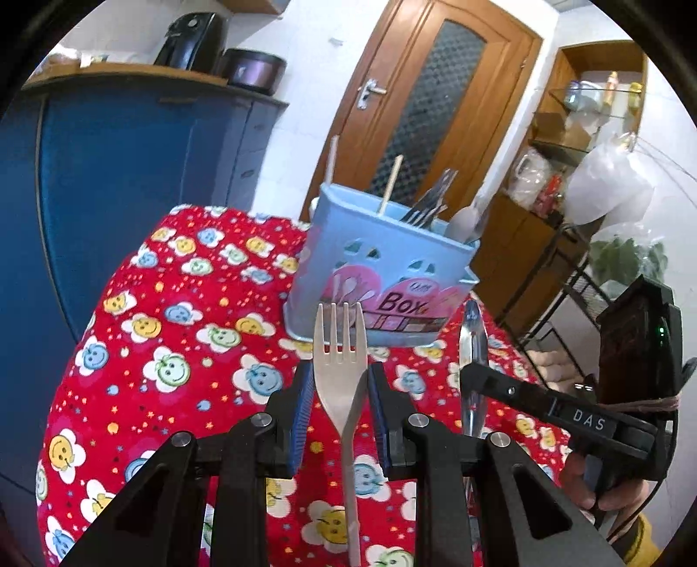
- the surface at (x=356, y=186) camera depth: 1345 millimeters
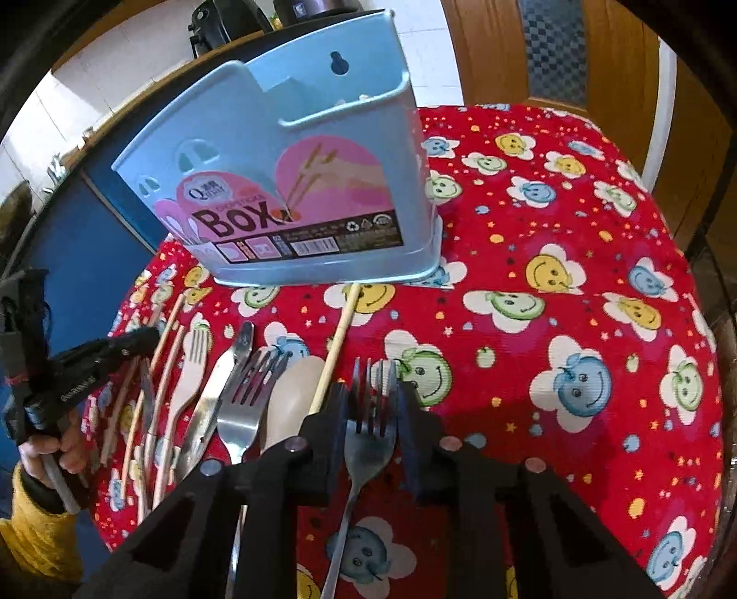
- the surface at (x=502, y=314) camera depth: 115 millimeters
